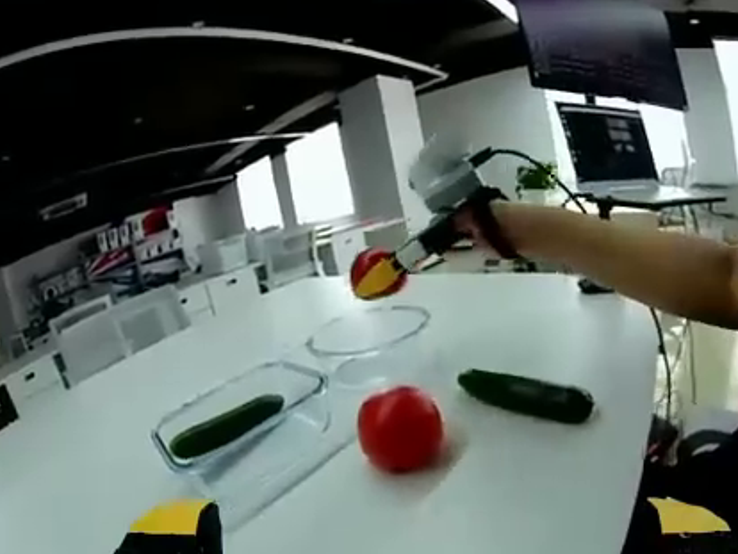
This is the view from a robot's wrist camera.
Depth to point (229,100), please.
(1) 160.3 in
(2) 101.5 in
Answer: (1)
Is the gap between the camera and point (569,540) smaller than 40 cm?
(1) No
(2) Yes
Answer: (2)
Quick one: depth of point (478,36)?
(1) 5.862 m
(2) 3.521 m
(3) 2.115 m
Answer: (2)
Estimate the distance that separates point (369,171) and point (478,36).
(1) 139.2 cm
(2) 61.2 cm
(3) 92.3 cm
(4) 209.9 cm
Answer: (4)
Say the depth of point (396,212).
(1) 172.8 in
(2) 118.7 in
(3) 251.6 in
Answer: (1)
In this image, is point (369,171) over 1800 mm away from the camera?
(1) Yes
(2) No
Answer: (1)
